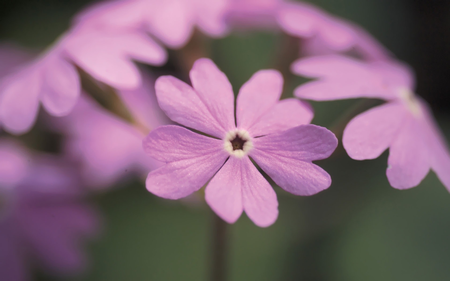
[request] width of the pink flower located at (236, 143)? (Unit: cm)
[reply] 1.3
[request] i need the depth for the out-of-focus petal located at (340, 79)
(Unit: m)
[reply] 0.052
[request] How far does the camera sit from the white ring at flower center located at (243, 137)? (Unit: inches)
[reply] 1.8
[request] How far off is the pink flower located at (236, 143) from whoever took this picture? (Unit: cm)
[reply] 4.4
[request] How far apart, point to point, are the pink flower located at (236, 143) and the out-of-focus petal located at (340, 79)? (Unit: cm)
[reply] 1.3
